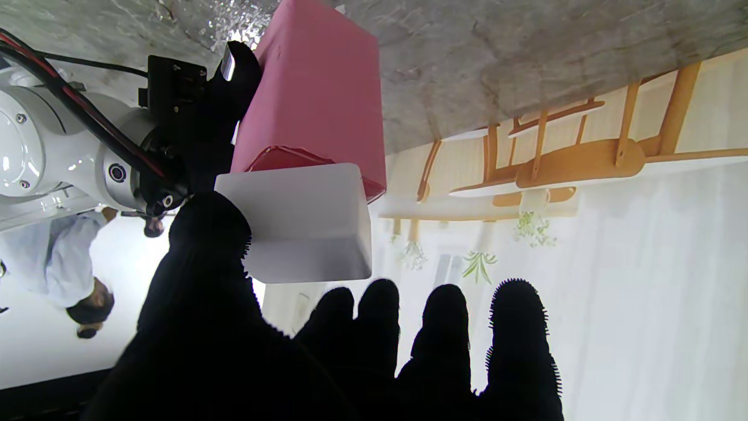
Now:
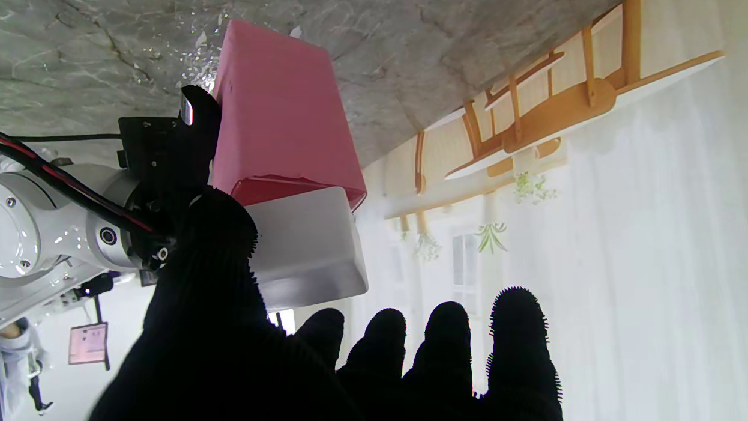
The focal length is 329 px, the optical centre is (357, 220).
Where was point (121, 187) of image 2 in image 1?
moved
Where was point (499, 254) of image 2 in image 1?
[482, 285]
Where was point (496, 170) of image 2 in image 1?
[502, 201]
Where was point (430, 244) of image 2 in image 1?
[417, 254]
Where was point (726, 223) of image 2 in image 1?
[716, 322]
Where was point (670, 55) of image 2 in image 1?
[710, 137]
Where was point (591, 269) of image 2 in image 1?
[569, 327]
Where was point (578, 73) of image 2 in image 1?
[612, 128]
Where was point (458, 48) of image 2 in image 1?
[501, 70]
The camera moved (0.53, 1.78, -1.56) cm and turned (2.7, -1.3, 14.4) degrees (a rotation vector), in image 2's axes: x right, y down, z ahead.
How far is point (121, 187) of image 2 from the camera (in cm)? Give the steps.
Match in image 1: it moved, so can't triangulate
Estimated depth ≈ 23.0 cm
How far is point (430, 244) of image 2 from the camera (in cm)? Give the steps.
Match in image 1: (417, 254)
Lens distortion: small
With the camera's turn undone = (417, 254) rotated by (-2.7, 1.3, -14.4) degrees = (434, 253)
Shift in y = 253 - 244 = 9 px, too small to triangulate
Estimated depth ≈ 71.7 cm
